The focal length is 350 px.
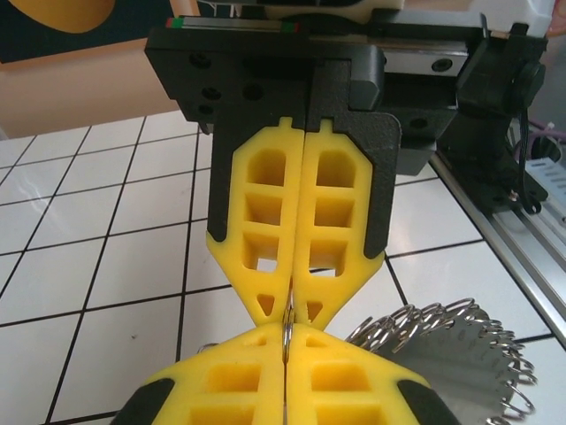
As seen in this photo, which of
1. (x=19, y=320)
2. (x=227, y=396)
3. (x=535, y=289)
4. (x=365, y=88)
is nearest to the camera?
(x=227, y=396)

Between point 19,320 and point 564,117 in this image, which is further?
point 564,117

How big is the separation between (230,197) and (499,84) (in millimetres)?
335

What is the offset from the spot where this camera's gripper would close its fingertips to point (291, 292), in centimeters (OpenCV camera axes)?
(0.2, -1.2, 0.7)

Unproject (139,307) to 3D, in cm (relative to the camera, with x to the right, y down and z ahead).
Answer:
(-13.7, 9.0, 33.5)

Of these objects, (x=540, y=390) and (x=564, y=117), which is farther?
(x=564, y=117)

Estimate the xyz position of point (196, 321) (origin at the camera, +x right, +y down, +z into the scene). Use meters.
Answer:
(-0.077, 0.097, 0.317)

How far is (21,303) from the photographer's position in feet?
1.168

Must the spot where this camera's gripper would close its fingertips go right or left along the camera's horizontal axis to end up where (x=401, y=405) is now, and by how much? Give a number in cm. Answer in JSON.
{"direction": "right", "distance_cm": 1.8}

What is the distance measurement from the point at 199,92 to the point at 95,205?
403 mm

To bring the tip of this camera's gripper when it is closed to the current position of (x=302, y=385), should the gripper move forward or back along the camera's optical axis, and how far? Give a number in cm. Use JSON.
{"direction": "back", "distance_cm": 3.0}

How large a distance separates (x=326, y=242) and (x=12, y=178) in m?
0.607

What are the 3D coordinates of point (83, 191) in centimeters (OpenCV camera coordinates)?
(-27.5, -3.2, 48.3)

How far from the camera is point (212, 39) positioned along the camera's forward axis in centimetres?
10.2

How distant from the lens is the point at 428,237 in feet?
1.156

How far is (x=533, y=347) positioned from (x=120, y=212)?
445mm

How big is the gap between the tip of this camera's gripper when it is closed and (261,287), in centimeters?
1.6

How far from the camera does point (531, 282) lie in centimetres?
30.3

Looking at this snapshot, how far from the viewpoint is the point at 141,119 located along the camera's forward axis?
61.5 centimetres

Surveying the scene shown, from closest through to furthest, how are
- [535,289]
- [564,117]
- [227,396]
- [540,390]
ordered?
1. [227,396]
2. [540,390]
3. [535,289]
4. [564,117]

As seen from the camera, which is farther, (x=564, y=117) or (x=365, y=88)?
(x=564, y=117)

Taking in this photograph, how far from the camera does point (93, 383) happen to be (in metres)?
0.287

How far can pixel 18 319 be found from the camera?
342 mm

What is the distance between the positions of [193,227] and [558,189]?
0.406 m

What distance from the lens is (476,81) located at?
33.9 cm

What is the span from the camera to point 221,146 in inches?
3.96

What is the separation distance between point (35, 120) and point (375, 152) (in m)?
0.768
